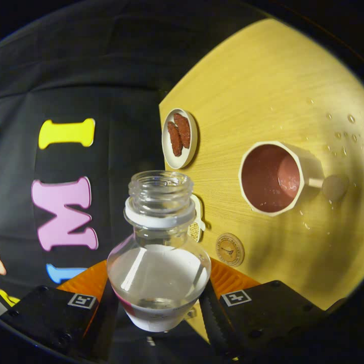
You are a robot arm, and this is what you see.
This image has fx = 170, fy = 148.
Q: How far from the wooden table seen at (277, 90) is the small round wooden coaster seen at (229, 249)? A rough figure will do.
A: 36 cm
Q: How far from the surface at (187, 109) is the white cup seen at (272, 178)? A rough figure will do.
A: 37 cm
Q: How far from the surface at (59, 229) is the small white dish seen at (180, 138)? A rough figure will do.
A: 65 cm
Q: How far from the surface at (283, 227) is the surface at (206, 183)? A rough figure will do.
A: 24 cm
